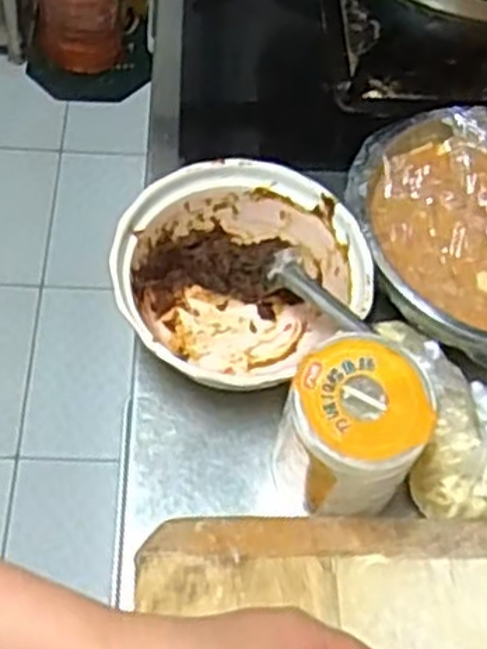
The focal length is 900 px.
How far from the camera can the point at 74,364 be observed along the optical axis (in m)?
1.517

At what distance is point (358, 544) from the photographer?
1.959 ft

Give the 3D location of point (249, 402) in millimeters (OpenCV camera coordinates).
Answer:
(4, 52, 665)

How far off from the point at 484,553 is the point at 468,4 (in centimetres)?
37.8

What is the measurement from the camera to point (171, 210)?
680mm

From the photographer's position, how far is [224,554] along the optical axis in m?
0.588

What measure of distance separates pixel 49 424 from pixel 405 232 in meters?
0.928

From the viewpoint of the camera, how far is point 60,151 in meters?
1.750

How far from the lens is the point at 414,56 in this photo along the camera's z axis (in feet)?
2.578

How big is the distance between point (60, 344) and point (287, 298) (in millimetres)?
905

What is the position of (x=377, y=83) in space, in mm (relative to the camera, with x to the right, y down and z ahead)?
(122, -221, 804)

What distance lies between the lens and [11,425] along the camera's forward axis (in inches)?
57.73

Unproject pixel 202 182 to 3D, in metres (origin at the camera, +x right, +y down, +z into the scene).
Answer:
(-0.032, -0.109, 0.679)

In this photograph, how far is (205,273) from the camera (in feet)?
2.289

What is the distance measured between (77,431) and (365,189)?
0.899 m

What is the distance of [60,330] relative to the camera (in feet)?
5.106
